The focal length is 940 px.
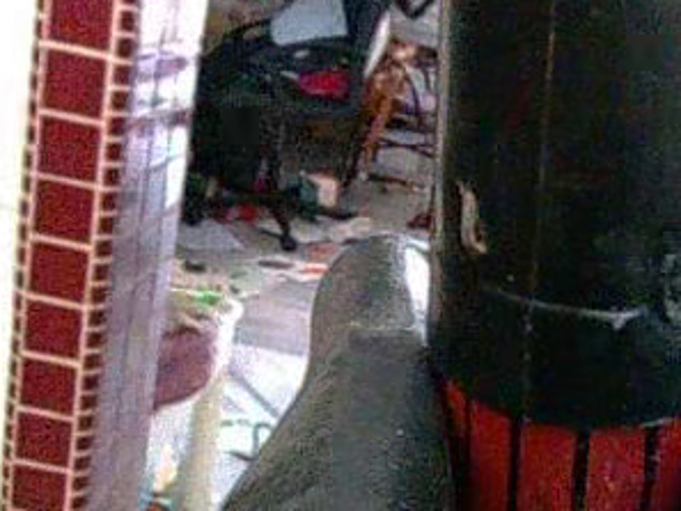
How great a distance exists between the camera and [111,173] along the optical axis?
27.30 inches

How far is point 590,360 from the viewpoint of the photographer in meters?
0.06

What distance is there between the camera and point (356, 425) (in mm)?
66

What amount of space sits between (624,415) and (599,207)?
0.59 inches

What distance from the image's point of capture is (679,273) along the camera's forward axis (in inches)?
2.32

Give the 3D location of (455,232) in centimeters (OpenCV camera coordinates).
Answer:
(0.8, -0.2, 6.5)

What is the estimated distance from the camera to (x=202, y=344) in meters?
1.13

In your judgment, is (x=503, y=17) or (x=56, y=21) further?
(x=56, y=21)

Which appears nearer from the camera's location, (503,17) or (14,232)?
(503,17)

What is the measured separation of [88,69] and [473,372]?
64.3 cm

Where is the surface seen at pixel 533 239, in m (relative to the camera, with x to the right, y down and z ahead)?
(0.013, -0.001, 0.060)

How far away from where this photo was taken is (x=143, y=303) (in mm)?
810

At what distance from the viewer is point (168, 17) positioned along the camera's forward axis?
2.313 ft

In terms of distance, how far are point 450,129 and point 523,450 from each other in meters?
0.02

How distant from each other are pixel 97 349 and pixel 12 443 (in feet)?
0.40

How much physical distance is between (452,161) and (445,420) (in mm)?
20

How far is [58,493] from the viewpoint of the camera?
80.1 cm

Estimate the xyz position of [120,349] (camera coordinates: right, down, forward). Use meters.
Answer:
(-0.172, 0.074, 0.778)

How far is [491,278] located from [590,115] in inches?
0.51

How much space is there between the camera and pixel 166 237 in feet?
2.74
